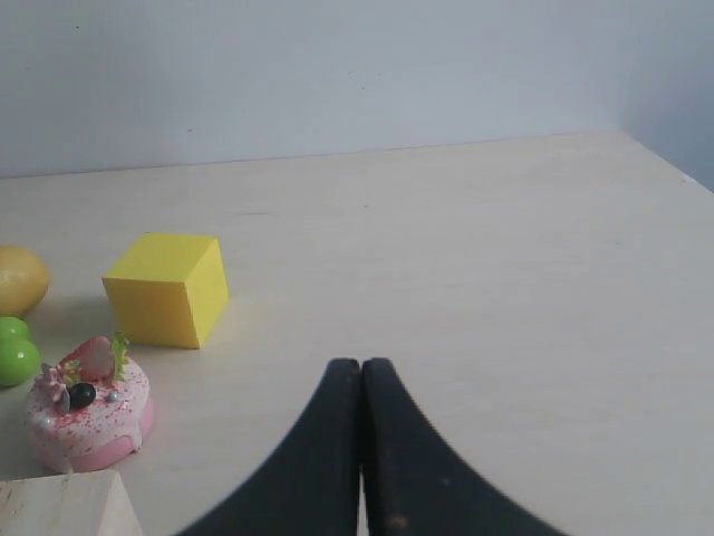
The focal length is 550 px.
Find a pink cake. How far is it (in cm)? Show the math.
Position in the image: (90, 407)
Endpoints: (62, 360), (115, 461)
Apparent span = sqrt((115 - 62)^2 + (461 - 360)^2) = 114 px
True span ≈ 6.3 cm
Distance = focal length * true span / apparent span = 550 * 6.3 / 114 = 30.4 cm
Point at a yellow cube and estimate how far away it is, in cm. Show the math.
Position in the image: (167, 287)
Endpoints: (104, 285), (228, 294)
Apparent span = sqrt((228 - 104)^2 + (294 - 285)^2) = 124 px
True span ≈ 8.9 cm
Distance = focal length * true span / apparent span = 550 * 8.9 / 124 = 39.5 cm
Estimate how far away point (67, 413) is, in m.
0.293
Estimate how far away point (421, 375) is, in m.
0.363
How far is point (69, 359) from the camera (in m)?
0.312
